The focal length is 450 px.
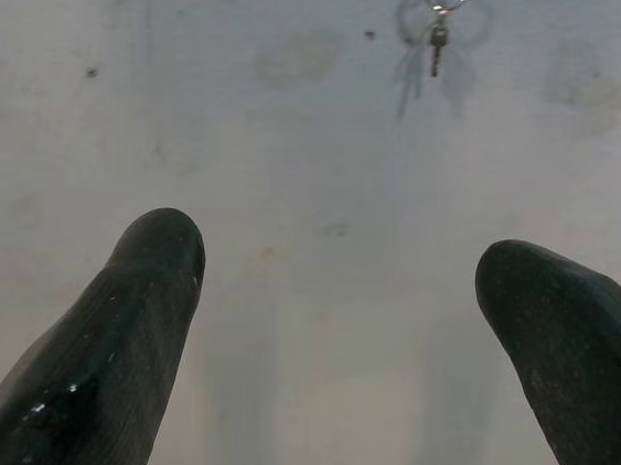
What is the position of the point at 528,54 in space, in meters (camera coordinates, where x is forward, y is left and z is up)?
(0.390, -0.193, 0.158)

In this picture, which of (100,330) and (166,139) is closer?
(100,330)

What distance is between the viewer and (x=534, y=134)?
0.426 m

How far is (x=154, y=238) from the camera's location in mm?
87

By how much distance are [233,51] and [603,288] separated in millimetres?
369

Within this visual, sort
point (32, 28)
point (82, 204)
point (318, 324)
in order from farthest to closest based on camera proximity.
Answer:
point (318, 324) > point (82, 204) > point (32, 28)

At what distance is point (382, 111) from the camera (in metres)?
0.411

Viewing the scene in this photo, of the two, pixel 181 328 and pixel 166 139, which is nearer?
pixel 181 328

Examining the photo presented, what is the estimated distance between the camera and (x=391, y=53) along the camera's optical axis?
0.386 metres

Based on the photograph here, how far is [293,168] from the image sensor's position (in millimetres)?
435

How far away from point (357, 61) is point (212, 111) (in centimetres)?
13.8

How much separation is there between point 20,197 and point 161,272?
44.2 centimetres

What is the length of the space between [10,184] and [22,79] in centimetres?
10.3

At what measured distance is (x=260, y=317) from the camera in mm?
513

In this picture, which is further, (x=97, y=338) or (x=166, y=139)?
(x=166, y=139)

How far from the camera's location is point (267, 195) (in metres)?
0.447

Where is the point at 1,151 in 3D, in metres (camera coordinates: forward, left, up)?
(0.415, 0.285, 0.075)

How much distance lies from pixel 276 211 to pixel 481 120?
0.705ft

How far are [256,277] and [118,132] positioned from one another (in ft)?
0.651

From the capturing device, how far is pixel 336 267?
48.8 centimetres

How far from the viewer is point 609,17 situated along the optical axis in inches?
15.00

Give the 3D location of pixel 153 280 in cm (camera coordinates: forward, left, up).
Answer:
(7.5, 2.6, -0.8)

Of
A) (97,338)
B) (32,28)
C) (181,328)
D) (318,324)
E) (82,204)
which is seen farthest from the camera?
(318,324)
